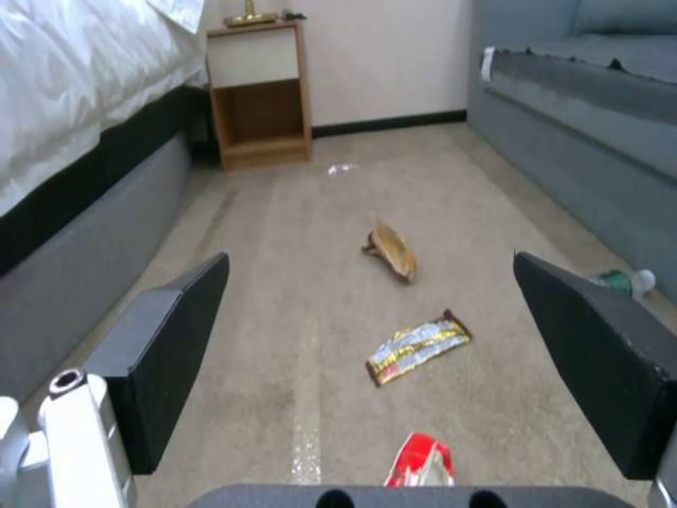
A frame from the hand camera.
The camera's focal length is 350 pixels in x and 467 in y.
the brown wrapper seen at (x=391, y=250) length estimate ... 15 centimeters
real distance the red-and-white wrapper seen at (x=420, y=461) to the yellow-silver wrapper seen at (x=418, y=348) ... 22 centimeters
